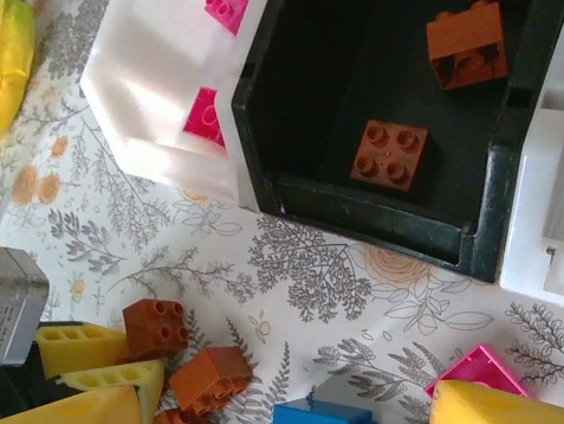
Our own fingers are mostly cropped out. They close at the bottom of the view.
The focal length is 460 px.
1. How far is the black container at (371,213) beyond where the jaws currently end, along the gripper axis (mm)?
About 117 mm
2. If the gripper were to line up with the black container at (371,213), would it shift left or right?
Right
